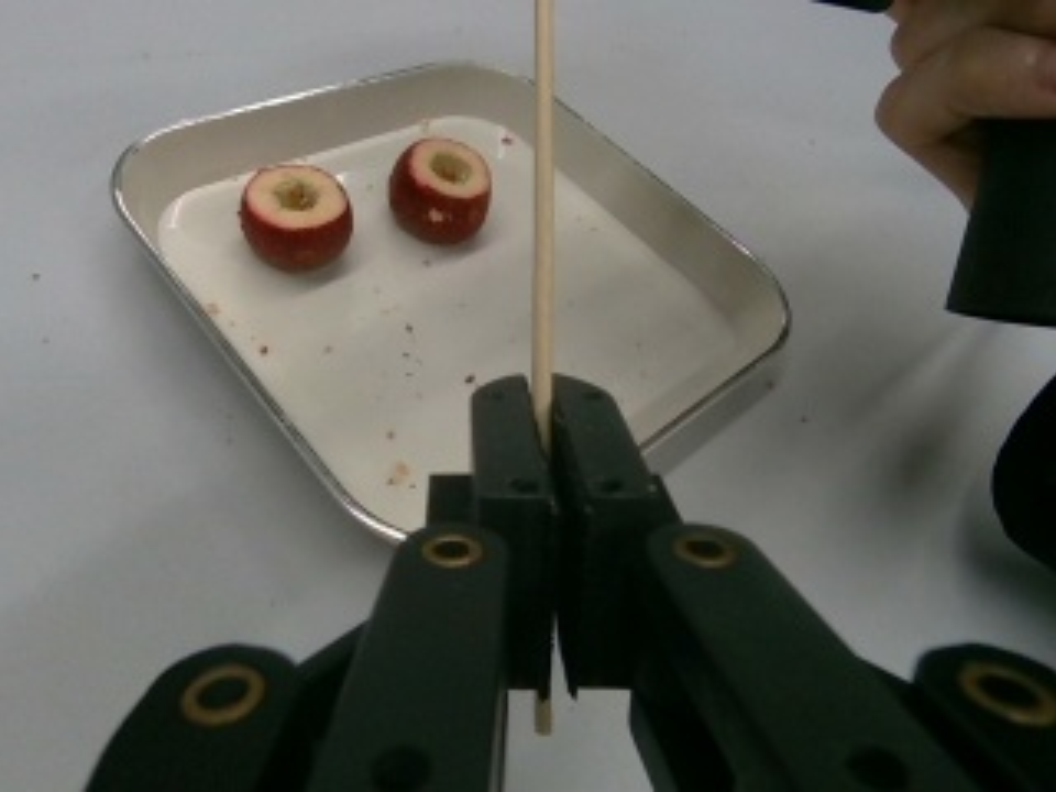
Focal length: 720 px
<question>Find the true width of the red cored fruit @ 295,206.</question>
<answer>Around 1.1 inches across.</answer>
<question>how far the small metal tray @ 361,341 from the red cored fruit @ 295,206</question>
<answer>About 1.7 inches, straight-line.</answer>
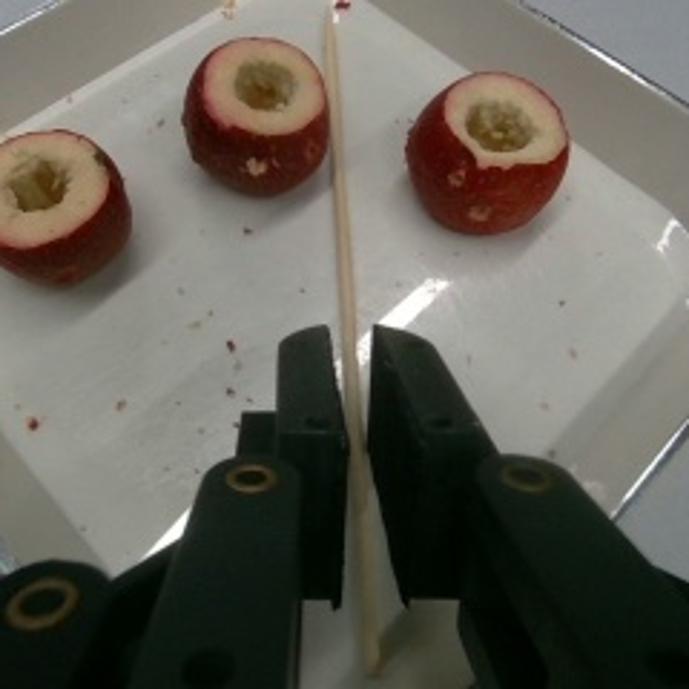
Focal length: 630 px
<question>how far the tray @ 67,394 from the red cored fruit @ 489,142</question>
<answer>About 3.8 inches, straight-line.</answer>
